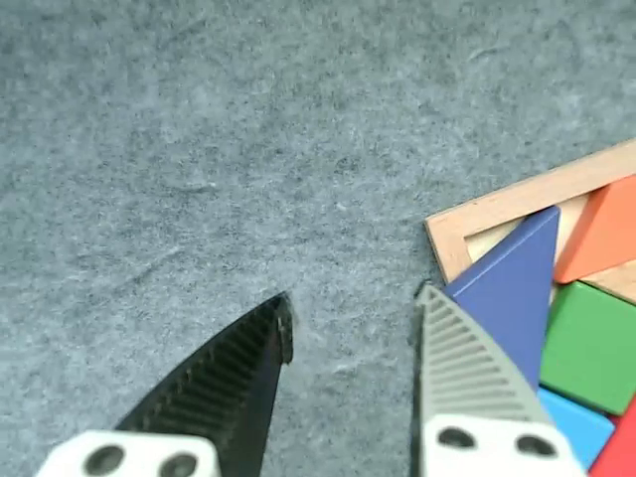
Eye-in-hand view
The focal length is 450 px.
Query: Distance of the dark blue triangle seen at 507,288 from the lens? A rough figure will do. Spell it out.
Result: fourteen centimetres
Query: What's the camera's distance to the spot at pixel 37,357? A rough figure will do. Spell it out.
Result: seventeen centimetres
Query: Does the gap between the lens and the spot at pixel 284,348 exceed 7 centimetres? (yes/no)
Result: yes
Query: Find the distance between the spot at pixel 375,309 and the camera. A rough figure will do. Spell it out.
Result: sixteen centimetres
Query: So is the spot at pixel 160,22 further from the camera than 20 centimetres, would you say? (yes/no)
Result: no
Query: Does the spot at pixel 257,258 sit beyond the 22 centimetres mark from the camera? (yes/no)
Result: no
